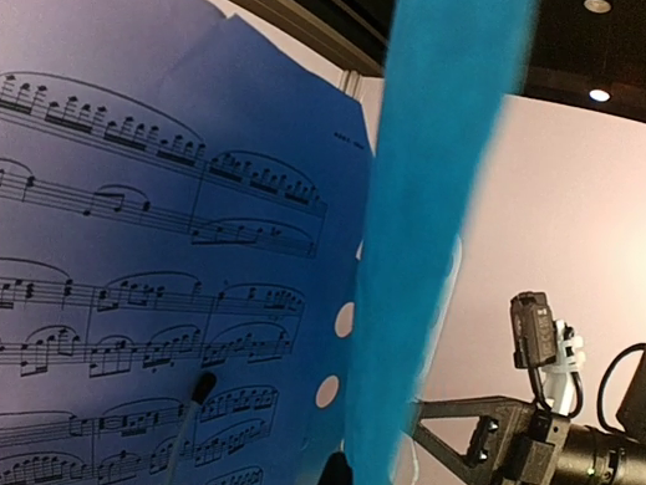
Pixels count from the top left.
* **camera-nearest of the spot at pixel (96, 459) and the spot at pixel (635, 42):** the spot at pixel (96, 459)
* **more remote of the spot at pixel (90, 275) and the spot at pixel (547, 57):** the spot at pixel (547, 57)
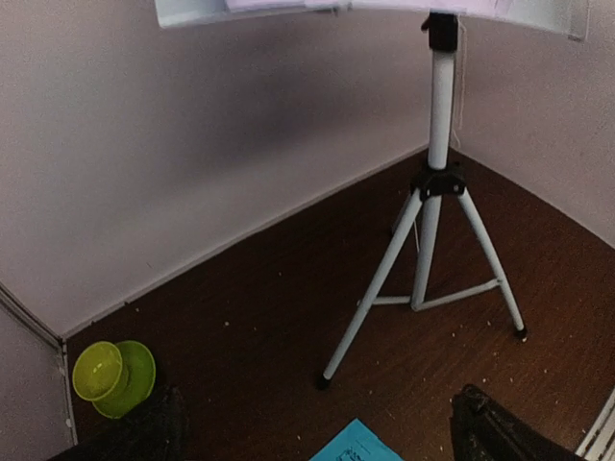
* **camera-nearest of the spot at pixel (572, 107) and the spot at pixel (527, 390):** the spot at pixel (527, 390)
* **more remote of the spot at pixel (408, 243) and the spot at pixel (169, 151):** the spot at pixel (408, 243)
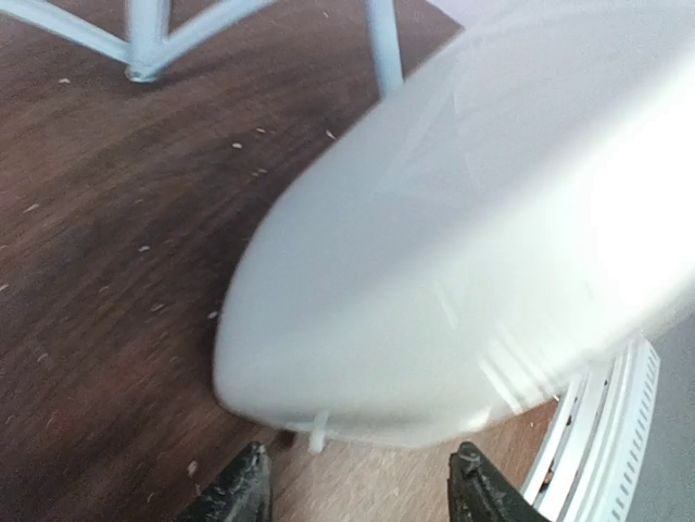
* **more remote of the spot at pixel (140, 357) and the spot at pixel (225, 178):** the spot at pixel (225, 178)
